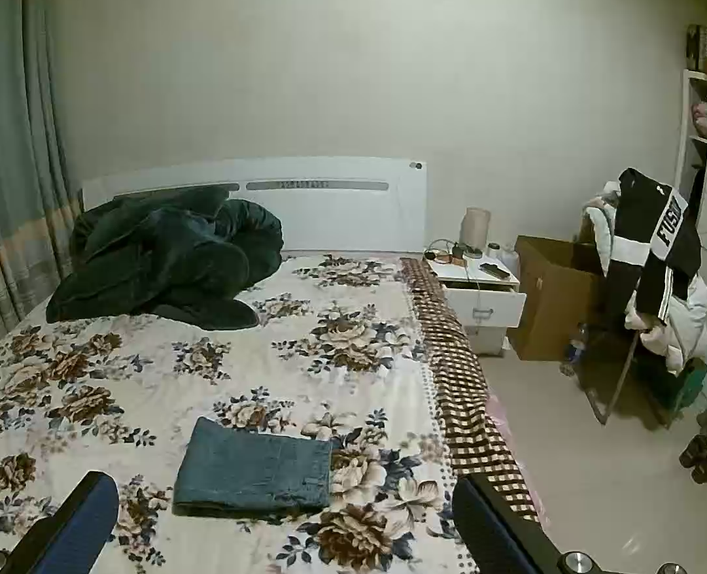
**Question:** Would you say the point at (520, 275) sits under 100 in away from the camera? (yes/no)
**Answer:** Yes.

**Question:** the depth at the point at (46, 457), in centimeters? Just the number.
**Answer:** 69.4

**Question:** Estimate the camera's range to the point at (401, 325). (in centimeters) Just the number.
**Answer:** 136.2

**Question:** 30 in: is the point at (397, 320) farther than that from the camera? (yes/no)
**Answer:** Yes.

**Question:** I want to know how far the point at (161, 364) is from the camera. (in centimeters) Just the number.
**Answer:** 107.5

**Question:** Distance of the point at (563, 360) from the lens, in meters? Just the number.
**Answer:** 2.033

